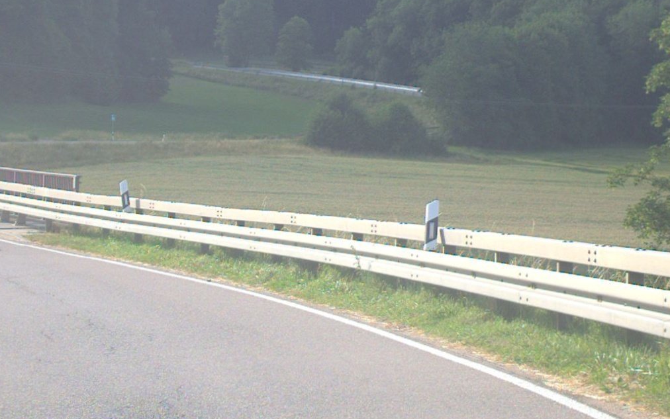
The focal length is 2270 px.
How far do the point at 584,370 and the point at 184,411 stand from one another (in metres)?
3.36

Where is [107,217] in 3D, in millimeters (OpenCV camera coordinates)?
(-4046, 142, 40295)

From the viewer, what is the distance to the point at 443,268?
22.5m

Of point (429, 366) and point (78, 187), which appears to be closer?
point (429, 366)

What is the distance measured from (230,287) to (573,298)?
11.6 meters

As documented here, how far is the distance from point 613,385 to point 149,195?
75.2 ft

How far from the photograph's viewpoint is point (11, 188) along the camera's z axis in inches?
1878

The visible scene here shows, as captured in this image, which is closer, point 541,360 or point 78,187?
point 541,360

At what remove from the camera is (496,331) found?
64.9ft

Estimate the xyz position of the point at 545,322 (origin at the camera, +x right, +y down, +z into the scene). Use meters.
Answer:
(1.84, 0.98, 19.91)

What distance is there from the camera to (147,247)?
122ft

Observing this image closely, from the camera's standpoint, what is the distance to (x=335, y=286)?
26417 mm

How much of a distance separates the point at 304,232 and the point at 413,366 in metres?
12.7

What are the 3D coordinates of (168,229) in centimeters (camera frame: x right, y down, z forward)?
(-267, 31, 3631)

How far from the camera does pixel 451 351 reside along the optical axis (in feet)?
61.8

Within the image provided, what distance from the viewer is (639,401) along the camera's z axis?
48.6ft

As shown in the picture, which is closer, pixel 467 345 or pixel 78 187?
pixel 467 345

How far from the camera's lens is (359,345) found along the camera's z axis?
64.8ft

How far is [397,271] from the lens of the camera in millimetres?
24253

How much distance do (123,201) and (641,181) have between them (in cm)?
1881

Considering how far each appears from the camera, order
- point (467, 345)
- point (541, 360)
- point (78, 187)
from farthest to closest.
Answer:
point (78, 187) > point (467, 345) > point (541, 360)

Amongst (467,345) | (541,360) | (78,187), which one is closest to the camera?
(541,360)

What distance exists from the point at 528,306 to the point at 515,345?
5.75 ft
